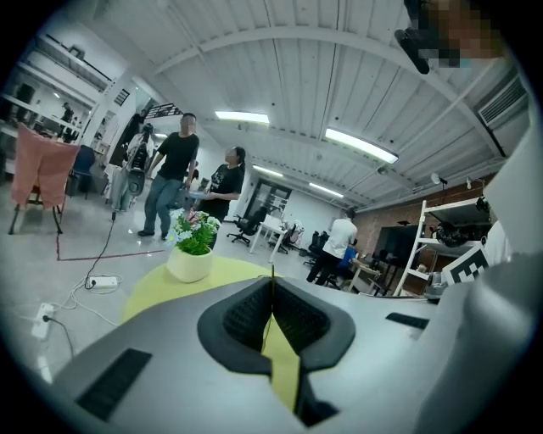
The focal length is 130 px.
Which one is more in the foreground, the spot at pixel 312,120 or the spot at pixel 367,186? -> The spot at pixel 312,120
Which one is more in the foreground, the spot at pixel 169,283 or the spot at pixel 253,200? -> The spot at pixel 169,283
need distance the spot at pixel 312,120 to the spot at pixel 169,283 -> 302 cm
Can you measure the spot at pixel 253,200 to the spot at pixel 271,195? -> 82 cm
I want to know how far the spot at pixel 321,197 is from the spot at pixel 367,186. -> 189 cm
